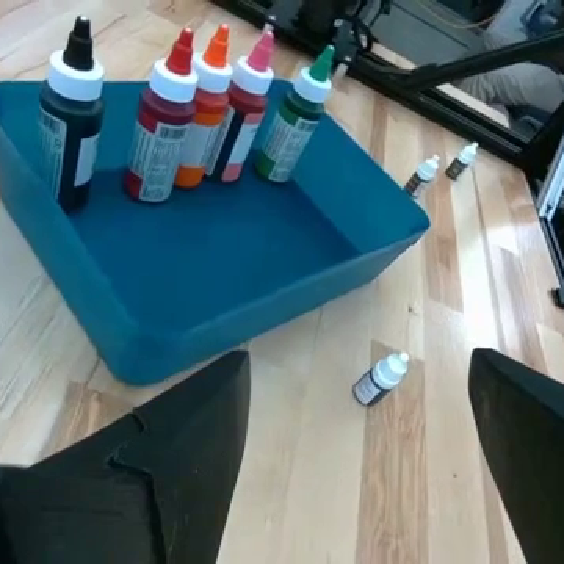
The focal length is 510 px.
Input: Is the gripper lined up with the loose bottle at [381, 376] to within 5 centimetres?
[a] Yes [b] No
Output: b
Input: Is the tray at [206, 257] right of the gripper or left of it?
[a] left [b] right
Output: a
Input: Estimate how much forward motion is left before the fingertips draw even with the tray at [206, 257].
[a] 69 centimetres [b] 25 centimetres [c] 42 centimetres [d] 116 centimetres
Output: b
